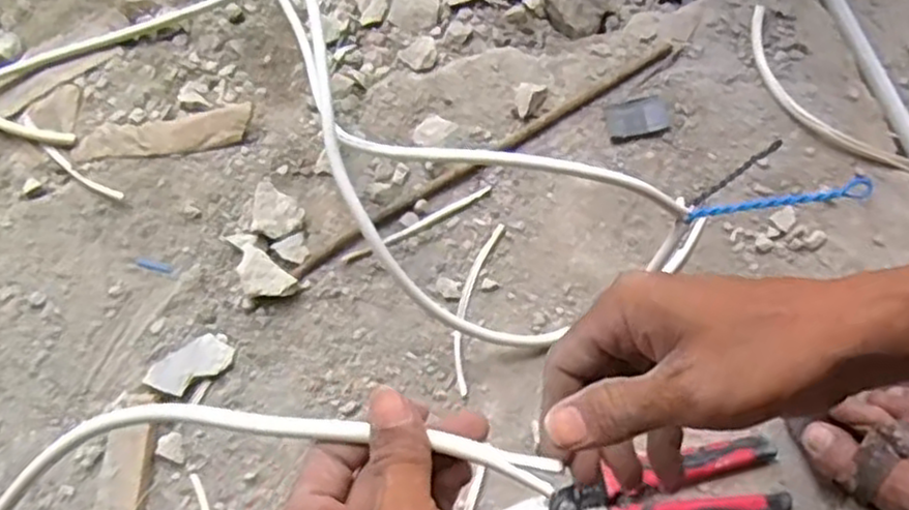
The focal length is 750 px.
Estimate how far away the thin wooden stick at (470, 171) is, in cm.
59.6
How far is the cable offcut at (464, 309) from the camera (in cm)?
56.5
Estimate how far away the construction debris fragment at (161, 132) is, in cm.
60.1
